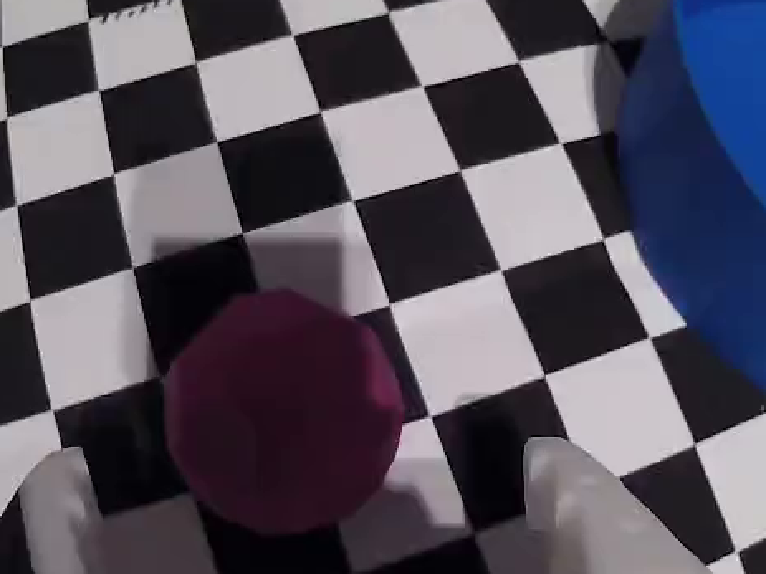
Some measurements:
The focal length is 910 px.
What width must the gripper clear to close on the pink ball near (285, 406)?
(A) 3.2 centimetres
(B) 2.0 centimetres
A
